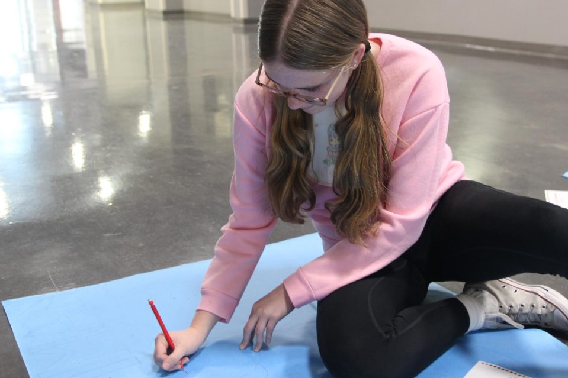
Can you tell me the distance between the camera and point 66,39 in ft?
19.5

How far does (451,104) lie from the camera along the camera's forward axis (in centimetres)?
305

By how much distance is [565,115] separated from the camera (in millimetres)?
2763

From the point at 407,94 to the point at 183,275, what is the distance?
70 centimetres

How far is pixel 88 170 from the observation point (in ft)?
7.04

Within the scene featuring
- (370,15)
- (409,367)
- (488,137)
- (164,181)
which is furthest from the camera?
(370,15)

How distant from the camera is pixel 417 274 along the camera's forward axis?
1.11 metres

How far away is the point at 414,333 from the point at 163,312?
1.74 ft

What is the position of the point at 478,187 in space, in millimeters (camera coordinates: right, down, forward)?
(358, -3, 1095)

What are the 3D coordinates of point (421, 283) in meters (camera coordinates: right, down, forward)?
(0.26, 0.18, 1.12)

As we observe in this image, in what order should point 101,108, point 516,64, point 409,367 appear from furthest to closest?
point 516,64, point 101,108, point 409,367

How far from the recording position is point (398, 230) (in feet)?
3.29

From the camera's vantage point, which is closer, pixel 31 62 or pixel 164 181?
pixel 164 181

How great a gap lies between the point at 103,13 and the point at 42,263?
29.3 feet

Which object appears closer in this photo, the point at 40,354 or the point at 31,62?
the point at 40,354

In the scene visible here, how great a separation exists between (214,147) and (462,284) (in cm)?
130

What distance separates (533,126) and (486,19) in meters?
2.59

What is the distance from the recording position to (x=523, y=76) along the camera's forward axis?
12.3ft

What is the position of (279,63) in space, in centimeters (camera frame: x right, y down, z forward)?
(-1, -18, 87)

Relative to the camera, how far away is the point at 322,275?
1.03 m

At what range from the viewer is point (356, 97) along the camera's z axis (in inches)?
38.0

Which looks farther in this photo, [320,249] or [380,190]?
[320,249]

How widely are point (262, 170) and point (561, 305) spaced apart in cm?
63
